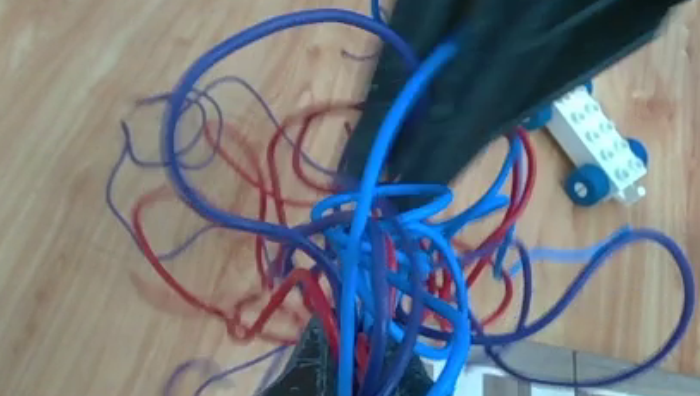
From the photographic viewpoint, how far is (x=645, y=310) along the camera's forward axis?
0.487 meters

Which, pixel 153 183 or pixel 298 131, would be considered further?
pixel 298 131

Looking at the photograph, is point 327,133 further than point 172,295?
Yes

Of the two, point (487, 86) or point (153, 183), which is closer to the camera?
point (487, 86)

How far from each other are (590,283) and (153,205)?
0.279 m

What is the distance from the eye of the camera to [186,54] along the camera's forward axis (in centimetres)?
45.1

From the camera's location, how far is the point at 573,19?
0.125m

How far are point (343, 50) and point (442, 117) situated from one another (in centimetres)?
37.6

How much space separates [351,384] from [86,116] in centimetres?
34.8

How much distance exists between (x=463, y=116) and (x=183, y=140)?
1.048 ft

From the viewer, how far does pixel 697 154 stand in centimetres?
57.2

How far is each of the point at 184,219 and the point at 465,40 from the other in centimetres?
30.3

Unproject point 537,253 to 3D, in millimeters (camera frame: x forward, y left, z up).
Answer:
(477, -121, -36)

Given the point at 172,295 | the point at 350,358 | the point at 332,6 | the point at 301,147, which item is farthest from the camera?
the point at 332,6

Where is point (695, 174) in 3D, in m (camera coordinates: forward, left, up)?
(0.561, -0.263, 0.017)

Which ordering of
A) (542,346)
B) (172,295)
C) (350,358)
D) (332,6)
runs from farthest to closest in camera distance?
(332,6), (542,346), (172,295), (350,358)

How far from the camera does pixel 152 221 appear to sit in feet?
1.304

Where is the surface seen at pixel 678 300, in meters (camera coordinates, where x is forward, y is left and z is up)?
(0.501, -0.225, -0.070)

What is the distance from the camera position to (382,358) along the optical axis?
10.9cm

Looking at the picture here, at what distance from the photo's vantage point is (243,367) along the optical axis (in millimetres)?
379

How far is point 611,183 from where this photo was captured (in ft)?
1.610

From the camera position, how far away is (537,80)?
13.0 cm

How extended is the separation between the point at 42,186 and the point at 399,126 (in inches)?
12.01
